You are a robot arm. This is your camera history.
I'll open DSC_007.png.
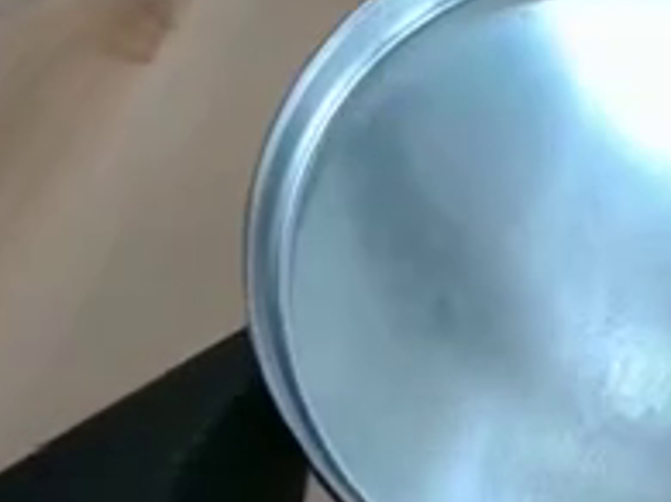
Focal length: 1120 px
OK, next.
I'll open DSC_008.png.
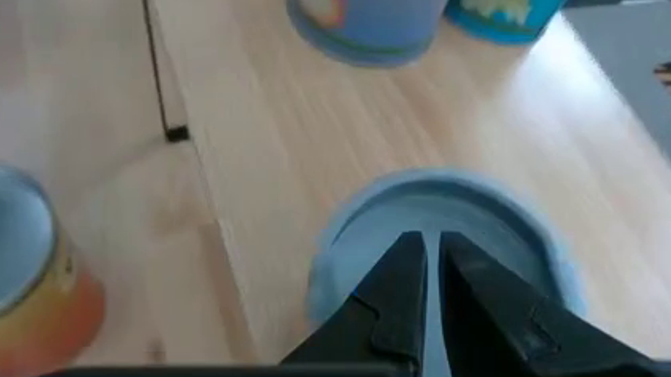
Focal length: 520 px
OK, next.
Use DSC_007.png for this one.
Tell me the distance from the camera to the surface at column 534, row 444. ~0.087 metres.
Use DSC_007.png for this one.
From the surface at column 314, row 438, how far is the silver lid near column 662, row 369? ~0.027 metres.
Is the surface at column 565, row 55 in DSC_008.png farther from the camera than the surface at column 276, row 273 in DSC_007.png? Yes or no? Yes.
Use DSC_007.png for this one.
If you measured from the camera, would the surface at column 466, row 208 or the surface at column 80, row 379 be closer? The surface at column 466, row 208.
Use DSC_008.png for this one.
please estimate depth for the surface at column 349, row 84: ~0.212 metres.
